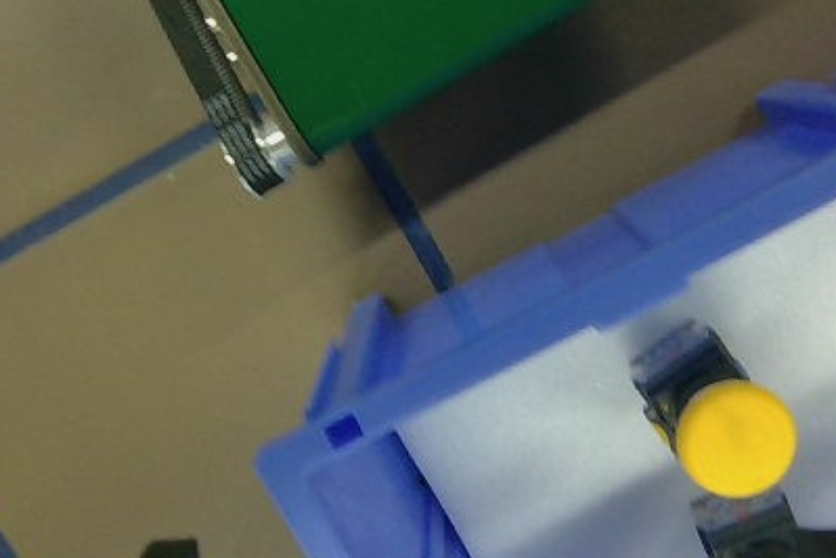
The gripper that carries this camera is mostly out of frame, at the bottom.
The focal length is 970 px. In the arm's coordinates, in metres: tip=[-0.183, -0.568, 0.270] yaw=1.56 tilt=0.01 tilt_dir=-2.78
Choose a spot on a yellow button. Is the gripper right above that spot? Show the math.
Yellow button: pixel (734, 433)
Where the gripper would land: (463, 359)
Offset right in the image ≈ 0.087 m
Offset up in the image ≈ -0.032 m
Image right, in the arm's axes = (cos(yaw), sin(yaw)) = (cos(1.56), sin(1.56)) = (0.011, 1.000)
Image up, in the arm's axes = (-sin(yaw), cos(yaw)) = (-1.000, 0.011)
Move = offset right * image right + offset up * image up = 0.087 * (0.011, 1.000) + (-0.032) * (-1.000, 0.011) = (0.033, 0.087) m
Target = tip + move = (-0.183, -0.568) + (0.033, 0.087) = (-0.150, -0.481) m
Length of the move = sqrt(0.033^2 + 0.087^2) = 0.093 m
Lined up (within 0.02 m)? 0.093 >= 0.02, so no
